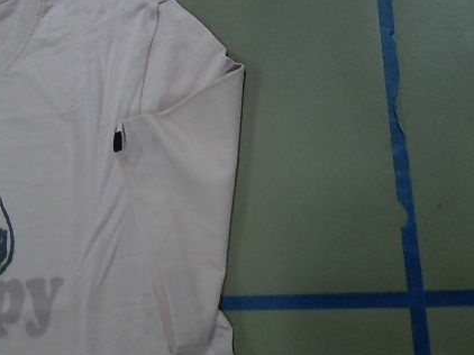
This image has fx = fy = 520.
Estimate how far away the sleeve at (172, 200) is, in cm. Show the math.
Real size ≈ 22.2 cm
Edges: (160, 318), (191, 16)
Size in the image = sqrt((191 - 160)^2 + (318 - 16)^2) = 304 px
Distance = focal length * real size / size in the image = 520 * 22.2 / 304 = 38.0 cm
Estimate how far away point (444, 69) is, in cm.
34.6
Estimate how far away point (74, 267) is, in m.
0.40
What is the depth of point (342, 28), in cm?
37.2
